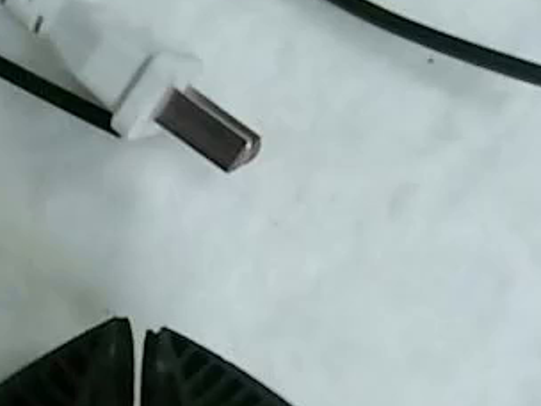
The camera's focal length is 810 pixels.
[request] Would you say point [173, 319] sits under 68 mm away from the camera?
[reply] No.
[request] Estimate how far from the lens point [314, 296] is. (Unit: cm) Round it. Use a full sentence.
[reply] Point [314, 296] appears at a camera distance of 14 cm.
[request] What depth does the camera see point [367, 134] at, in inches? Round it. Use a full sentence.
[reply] Measured from the camera, point [367, 134] is 6 in away.
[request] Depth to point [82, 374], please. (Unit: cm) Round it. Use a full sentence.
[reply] Point [82, 374] lies at roughly 11 cm from the camera.
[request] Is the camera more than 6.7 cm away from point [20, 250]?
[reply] Yes.
